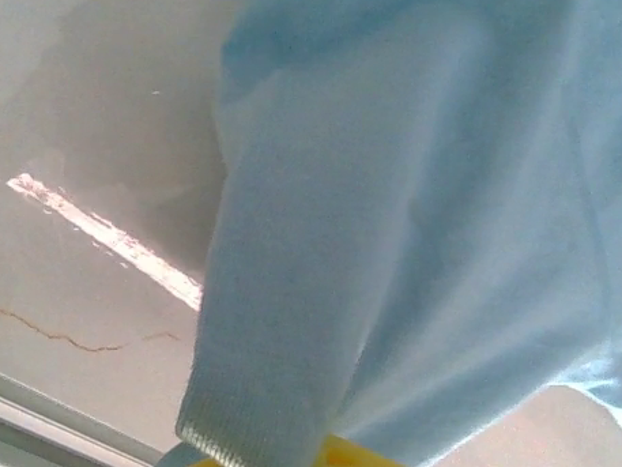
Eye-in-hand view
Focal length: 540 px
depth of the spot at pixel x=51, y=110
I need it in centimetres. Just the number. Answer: 12.7
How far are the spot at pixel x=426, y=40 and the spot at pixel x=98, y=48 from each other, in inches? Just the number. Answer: 3.1
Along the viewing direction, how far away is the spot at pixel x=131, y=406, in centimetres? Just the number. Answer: 17.2
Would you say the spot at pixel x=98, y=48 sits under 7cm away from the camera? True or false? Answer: false
